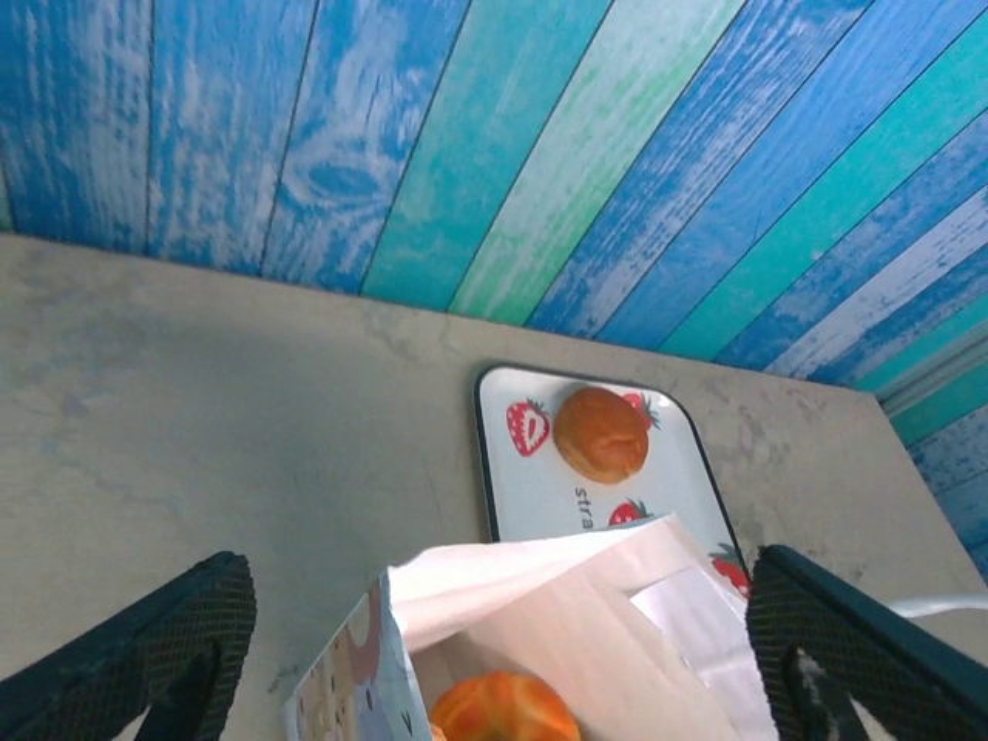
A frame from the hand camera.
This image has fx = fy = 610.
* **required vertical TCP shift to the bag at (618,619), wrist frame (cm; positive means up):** -15.1
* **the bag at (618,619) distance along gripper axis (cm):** 12.2
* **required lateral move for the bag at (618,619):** right
